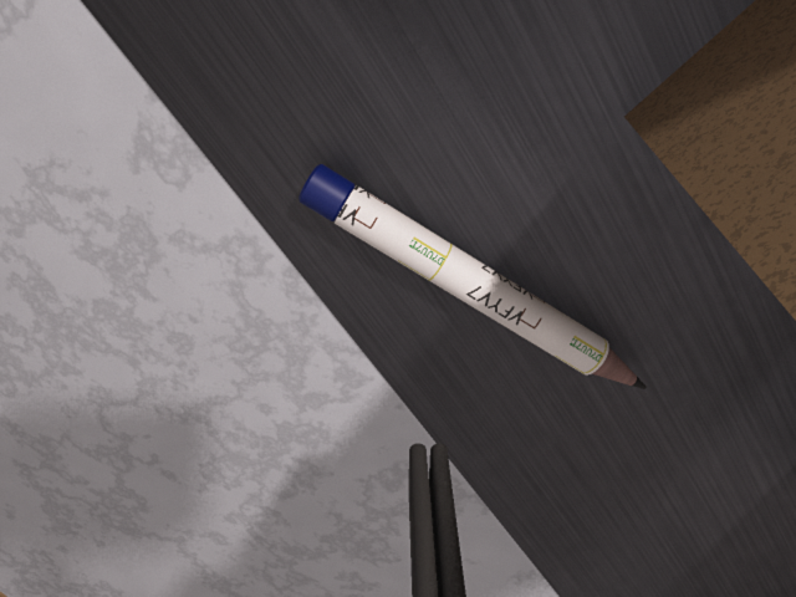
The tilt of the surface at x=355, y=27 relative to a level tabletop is 0°.
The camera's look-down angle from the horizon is 58°.
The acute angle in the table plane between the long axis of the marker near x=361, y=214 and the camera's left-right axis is 30°.
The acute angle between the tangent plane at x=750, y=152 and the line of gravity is 0°.
